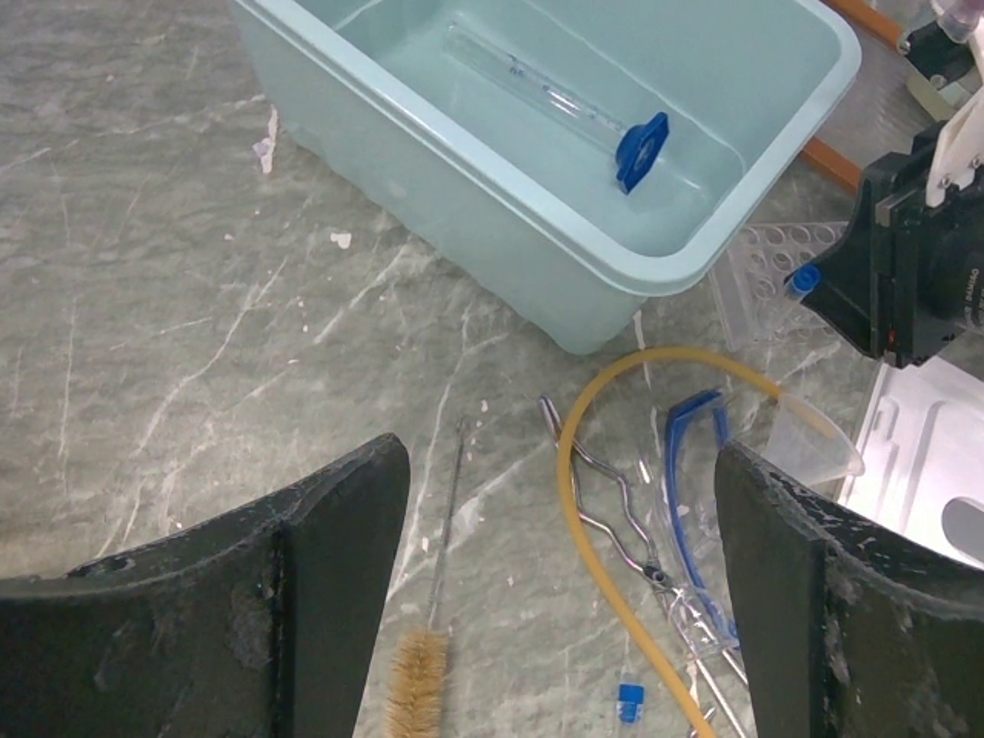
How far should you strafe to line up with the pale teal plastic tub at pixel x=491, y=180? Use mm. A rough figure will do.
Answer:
Left 34 millimetres
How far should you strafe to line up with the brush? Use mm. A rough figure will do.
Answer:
Left 71 millimetres
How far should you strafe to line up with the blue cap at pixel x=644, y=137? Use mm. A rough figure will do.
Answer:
Right 40 millimetres
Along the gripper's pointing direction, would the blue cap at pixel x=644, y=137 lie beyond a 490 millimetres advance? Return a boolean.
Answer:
False
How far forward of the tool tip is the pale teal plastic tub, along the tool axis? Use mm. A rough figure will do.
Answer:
148 millimetres
